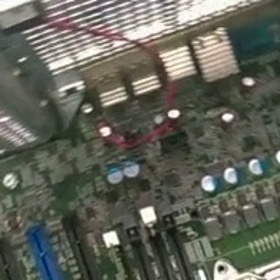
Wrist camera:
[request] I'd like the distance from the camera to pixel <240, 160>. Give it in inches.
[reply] 12.0 in
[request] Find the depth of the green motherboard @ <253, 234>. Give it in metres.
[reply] 0.298 m
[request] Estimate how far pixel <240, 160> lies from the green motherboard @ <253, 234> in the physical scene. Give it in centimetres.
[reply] 4.1 cm
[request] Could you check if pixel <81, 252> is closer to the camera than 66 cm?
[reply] yep
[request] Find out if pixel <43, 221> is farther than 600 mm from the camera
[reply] nope
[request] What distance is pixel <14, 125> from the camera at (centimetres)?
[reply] 26.2 cm
